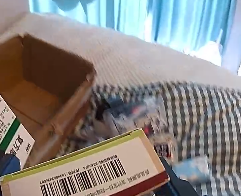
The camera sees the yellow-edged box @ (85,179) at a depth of 79 mm.
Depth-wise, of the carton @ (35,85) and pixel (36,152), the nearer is pixel (36,152).
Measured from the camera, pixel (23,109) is 453 mm away.
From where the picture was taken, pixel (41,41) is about 440 mm away.
